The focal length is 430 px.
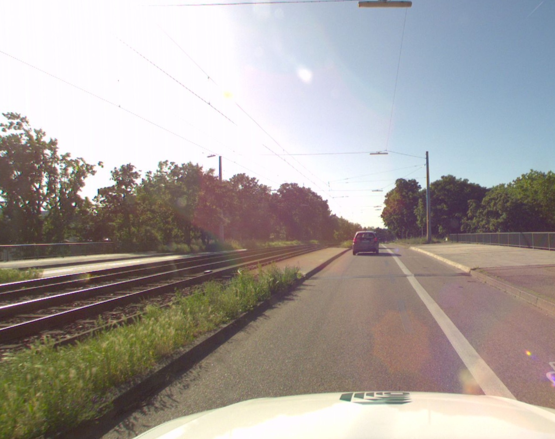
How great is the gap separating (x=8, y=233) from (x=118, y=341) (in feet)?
207

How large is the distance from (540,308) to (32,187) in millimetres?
70351

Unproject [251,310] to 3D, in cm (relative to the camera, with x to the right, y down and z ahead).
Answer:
(-39, 164, 804)

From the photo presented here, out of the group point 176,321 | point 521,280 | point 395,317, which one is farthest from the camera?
point 521,280

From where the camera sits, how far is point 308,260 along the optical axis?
64.7 ft

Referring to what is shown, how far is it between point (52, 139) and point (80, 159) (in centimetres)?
421

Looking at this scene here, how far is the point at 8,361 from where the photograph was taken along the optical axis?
442 centimetres

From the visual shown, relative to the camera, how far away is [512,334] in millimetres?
5549

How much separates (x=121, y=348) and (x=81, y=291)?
17.2ft

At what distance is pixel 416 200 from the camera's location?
65.1 metres

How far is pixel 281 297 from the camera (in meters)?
10.0

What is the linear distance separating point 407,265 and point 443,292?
757 cm

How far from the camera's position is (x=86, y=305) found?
8.93 metres

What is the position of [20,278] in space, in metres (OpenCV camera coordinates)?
(-7.06, 1.67, 14.06)

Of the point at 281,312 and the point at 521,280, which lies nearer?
the point at 281,312

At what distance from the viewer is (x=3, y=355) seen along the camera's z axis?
4609mm

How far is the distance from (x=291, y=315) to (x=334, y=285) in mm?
3991

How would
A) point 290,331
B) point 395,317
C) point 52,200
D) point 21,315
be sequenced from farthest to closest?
point 52,200 > point 21,315 > point 395,317 > point 290,331

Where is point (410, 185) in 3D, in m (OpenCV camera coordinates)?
(21.84, -5.50, 66.33)

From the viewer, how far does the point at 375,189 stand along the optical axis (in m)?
60.7

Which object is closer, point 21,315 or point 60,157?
point 21,315

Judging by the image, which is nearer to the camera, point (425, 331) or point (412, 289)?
point (425, 331)

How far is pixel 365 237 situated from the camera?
25563 mm
